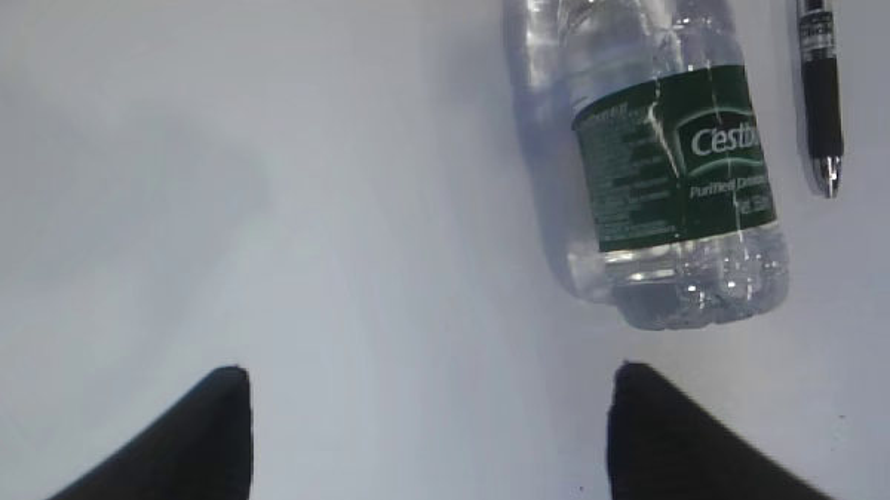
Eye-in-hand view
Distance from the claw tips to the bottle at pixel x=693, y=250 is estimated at 148 millimeters.
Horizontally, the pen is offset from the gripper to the right.
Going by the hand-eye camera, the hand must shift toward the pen up.
